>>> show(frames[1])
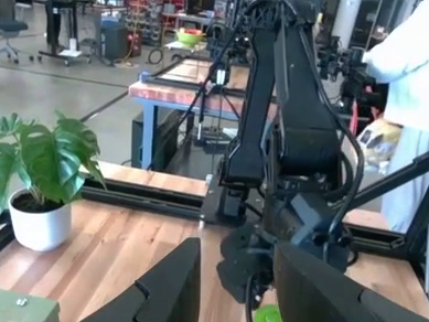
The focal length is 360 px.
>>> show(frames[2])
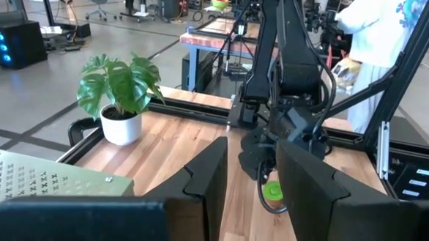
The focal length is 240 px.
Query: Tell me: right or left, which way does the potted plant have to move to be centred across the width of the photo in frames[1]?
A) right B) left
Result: A
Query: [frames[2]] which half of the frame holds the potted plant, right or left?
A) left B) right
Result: A
